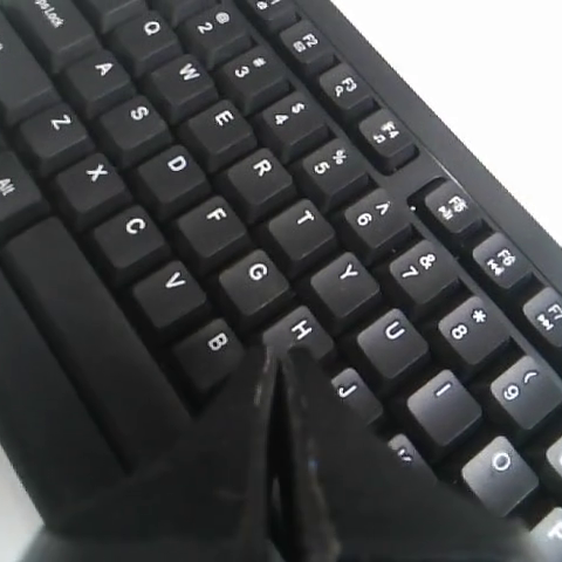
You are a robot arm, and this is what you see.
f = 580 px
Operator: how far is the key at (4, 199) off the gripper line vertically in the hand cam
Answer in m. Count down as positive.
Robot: -0.035
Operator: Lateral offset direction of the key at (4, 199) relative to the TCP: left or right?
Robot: left
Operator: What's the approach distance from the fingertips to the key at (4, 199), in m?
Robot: 0.046
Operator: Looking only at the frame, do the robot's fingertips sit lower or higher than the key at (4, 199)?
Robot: lower
